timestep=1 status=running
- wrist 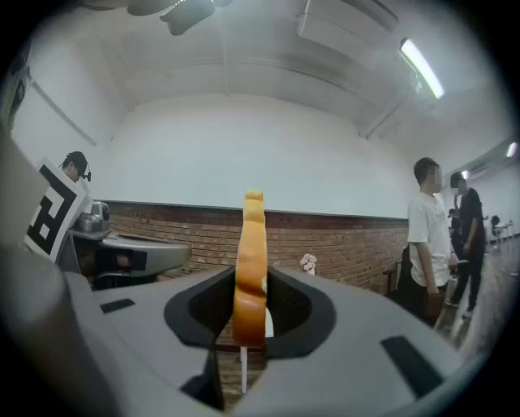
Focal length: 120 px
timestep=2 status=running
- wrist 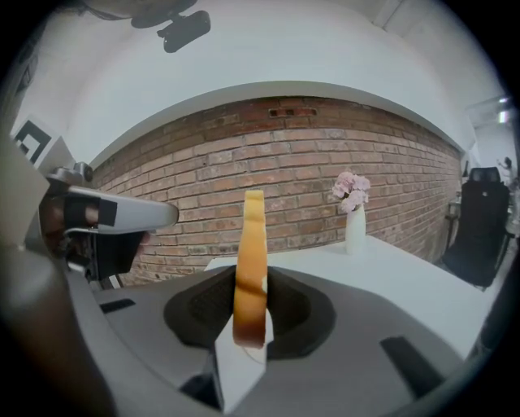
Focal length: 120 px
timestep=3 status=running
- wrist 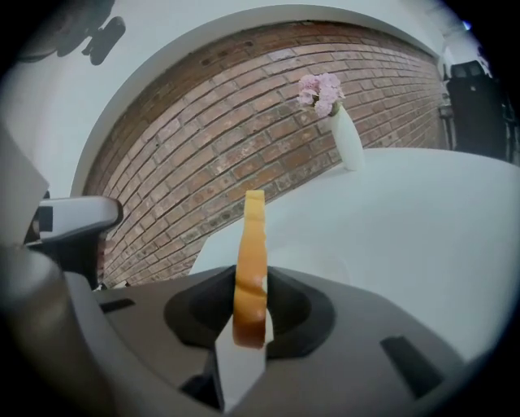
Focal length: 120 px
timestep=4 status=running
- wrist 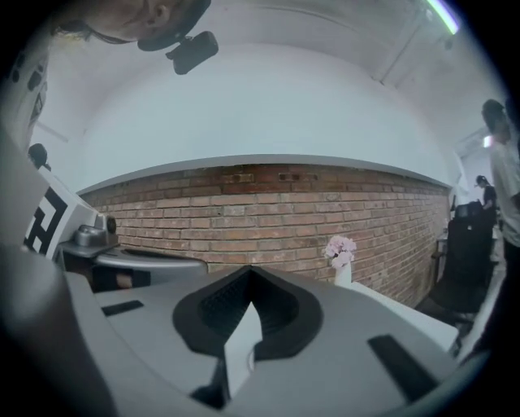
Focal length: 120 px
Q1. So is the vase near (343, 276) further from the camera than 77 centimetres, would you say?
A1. No

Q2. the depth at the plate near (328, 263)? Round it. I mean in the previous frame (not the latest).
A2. I'd say 15 centimetres.

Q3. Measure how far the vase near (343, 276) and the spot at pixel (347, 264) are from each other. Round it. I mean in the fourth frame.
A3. ~6 centimetres

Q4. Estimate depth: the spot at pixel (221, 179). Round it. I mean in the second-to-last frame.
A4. 43 centimetres.

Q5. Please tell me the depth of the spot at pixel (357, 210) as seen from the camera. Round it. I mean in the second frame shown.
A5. Around 35 centimetres.

